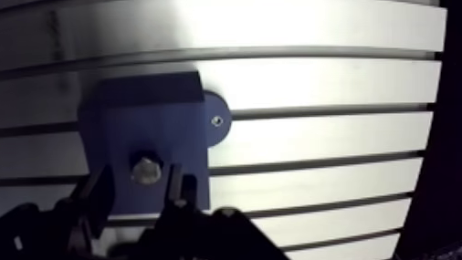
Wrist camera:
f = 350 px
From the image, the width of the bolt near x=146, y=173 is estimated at 0.017m.
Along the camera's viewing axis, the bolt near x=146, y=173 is 0.202m out.
